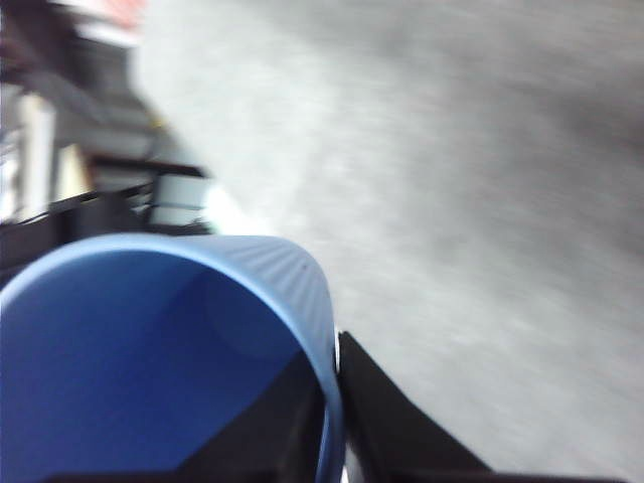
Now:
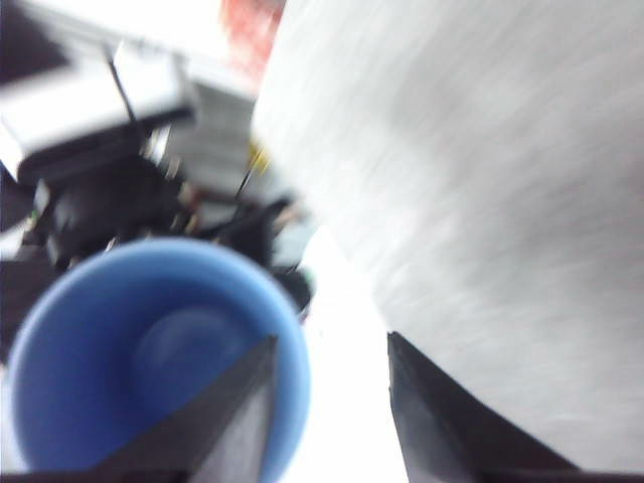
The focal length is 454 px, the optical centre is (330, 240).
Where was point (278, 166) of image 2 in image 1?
[166, 120]
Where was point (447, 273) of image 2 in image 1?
[344, 206]
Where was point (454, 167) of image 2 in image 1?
[340, 92]
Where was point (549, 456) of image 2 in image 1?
on the gripper
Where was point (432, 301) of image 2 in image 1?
[332, 238]
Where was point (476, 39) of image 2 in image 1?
out of view
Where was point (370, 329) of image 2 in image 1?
hidden
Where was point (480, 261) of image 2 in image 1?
[374, 188]
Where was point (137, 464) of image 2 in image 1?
on the gripper
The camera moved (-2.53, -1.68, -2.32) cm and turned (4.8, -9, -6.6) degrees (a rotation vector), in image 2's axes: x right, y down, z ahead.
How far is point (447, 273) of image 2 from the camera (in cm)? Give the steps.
Match in image 1: (344, 206)
Lens distortion: small
Corrected for the turn = (344, 206) rotated by (-4.8, 9, 6.6) degrees = (418, 250)
Parallax in x = 418 − 447 = -29 px
Pixels from centre = 418 − 330 = 88 px
Depth = (focal length × move right − pixels from centre × move ahead) ÷ parallax = (454 × (-2.53) − 88 × (-2.32)) ÷ (-29) = (-1148.62 − (-204.16)) ÷ (-29) = -944.46 ÷ (-29) = 32.6 cm
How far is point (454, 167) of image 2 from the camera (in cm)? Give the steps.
Match in image 1: (340, 92)
Lens distortion: small
Corrected for the turn = (340, 92) rotated by (-4.8, 9, 6.6) degrees = (426, 137)
Parallax in y = 137 − 167 = -30 px
Pixels from centre = 137 − 240 = -103 px
Depth = (focal length × move down − pixels from centre × move ahead) ÷ parallax = (454 × (-1.68) − (-103) × (-2.32)) ÷ (-30) = (-762.72 − 238.96) ÷ (-30) = -1001.68 ÷ (-30) = 33.4 cm
